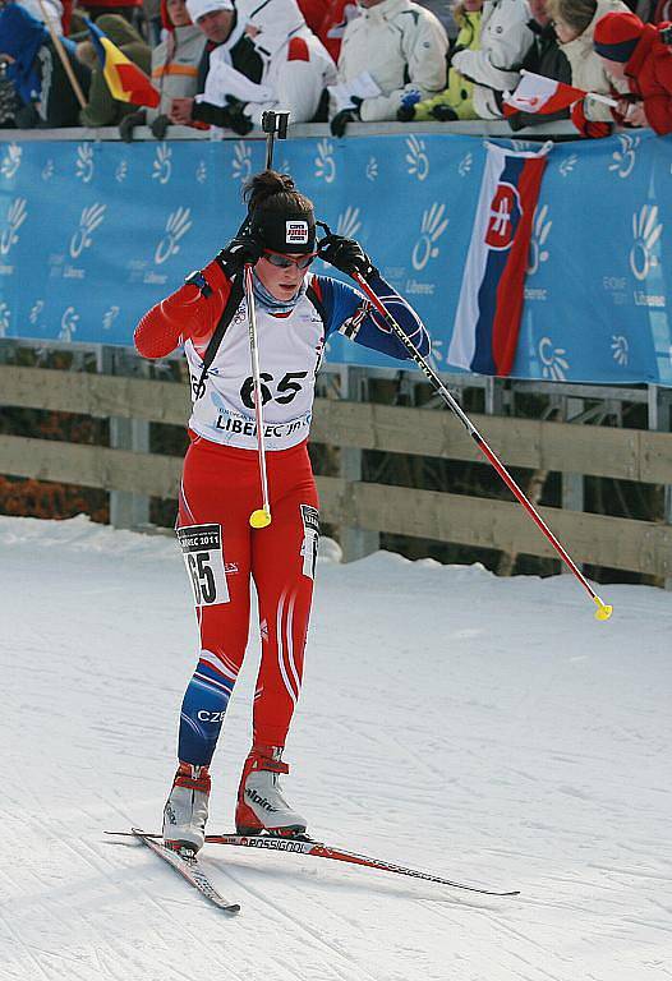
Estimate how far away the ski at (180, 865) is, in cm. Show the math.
Endpoints: (139, 831), (237, 913)
Actual size: about 32.7 cm
Apparent size = sqrt((237 - 139)^2 + (913 - 831)^2) = 128 px
Focal length: about 3540 px
Distance from the camera = focal length * actual size / apparent size = 3540 * 32.7 / 128 = 904.4 cm
